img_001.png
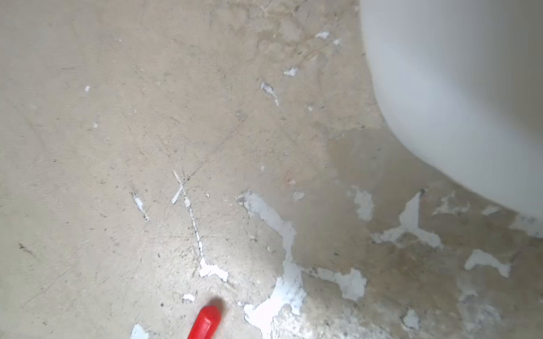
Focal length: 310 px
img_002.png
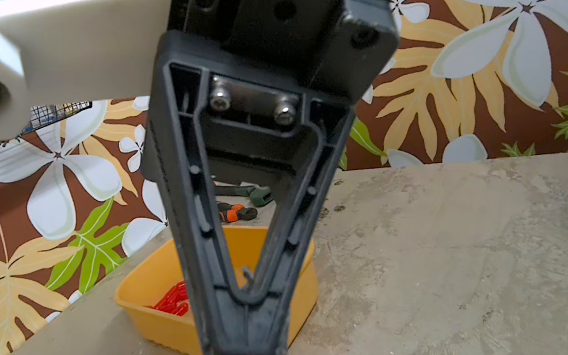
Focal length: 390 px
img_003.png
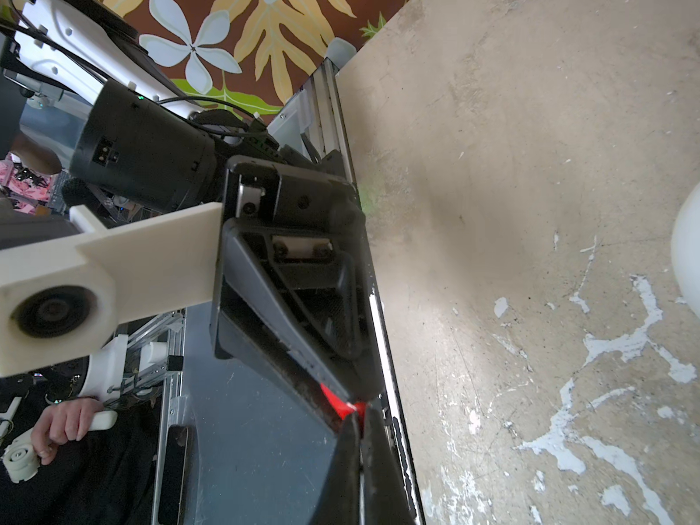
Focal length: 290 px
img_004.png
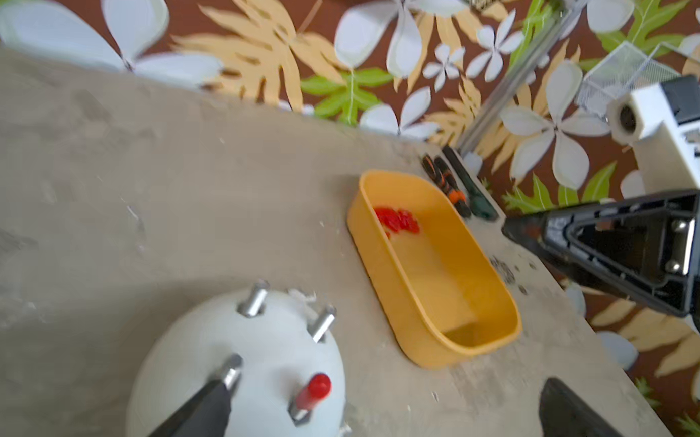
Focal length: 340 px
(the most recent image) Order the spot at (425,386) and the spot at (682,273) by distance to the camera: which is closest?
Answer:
The spot at (682,273).
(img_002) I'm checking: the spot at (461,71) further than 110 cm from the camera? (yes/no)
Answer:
No.
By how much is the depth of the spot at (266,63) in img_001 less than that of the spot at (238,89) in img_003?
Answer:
41.7 cm.
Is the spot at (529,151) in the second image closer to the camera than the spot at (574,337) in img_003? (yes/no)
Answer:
No.
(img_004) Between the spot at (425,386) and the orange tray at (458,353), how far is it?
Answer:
6.1 cm.
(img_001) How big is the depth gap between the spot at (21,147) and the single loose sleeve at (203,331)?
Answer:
3.2 cm.
